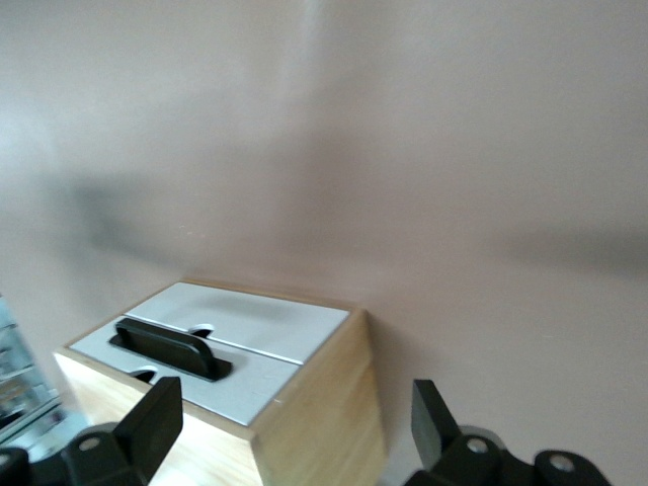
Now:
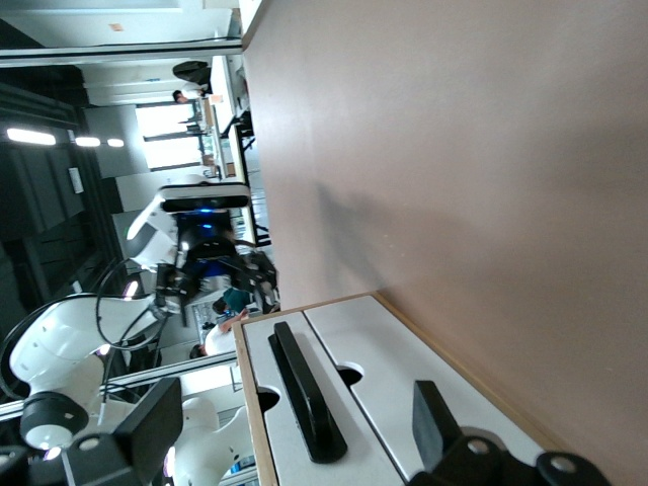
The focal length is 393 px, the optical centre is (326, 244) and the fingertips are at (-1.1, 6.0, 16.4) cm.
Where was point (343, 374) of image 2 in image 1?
[197, 334]
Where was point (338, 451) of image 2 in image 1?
[226, 368]
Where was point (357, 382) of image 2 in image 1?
[210, 333]
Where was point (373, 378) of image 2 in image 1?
[220, 325]
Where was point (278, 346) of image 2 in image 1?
[126, 341]
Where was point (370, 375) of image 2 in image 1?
[217, 325]
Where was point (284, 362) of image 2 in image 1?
[141, 347]
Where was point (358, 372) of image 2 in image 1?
[206, 328]
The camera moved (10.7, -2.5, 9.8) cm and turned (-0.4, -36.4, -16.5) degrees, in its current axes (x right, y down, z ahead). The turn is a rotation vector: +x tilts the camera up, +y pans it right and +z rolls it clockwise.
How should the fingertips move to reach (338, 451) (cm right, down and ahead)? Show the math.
Same point in image 1: (226, 368)
Lens distortion: small
Without the rotation = (226, 368) rotated by (0.4, 36.4, 16.5) degrees = (449, 370)
Shift in x = 449 - 338 = 111 px
Pixels from centre = 449 - 326 = 123 px
Depth = (focal length * move right - pixels from centre * move ahead) / shift = (393 * 10.7 - 123 * 9.8) / 111 = (4205.1 - 1205.4) / 111 = 2999.7 / 111 = 27.0 cm
Right of the camera = (x - centre x) * depth / focal length = (338 - 326) * 27.0 / 393 = 0.8 cm
Down from the camera = (y - centre y) * depth / focal length = (451 - 244) * 27.0 / 393 = 14.2 cm
Offset = (right, down, depth) - fingertips = (0.8, 14.2, 27.0) - (-1.1, 6.0, 16.4) = (1.9, 8.2, 10.6) cm
Between the fingers? no
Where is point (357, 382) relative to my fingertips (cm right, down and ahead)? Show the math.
Same point in image 1: (210, 333)
Lens distortion: small
Without the rotation = (210, 333) rotated by (0.4, 36.4, 16.5) degrees = (444, 330)
Shift in x = 444 - 357 = 87 px
Pixels from centre = 444 - 326 = 118 px
Depth = (focal length * move right - pixels from centre * move ahead) / shift = (393 * 10.7 - 118 * 9.8) / 87 = (4205.1 - 1156.4) / 87 = 3048.7 / 87 = 35.0 cm
Right of the camera = (x - centre x) * depth / focal length = (357 - 326) * 35.0 / 393 = 2.8 cm
Down from the camera = (y - centre y) * depth / focal length = (382 - 244) * 35.0 / 393 = 12.3 cm
Offset = (right, down, depth) - fingertips = (2.8, 12.3, 35.0) - (-1.1, 6.0, 16.4) = (3.9, 6.3, 18.6) cm
Between the fingers? no
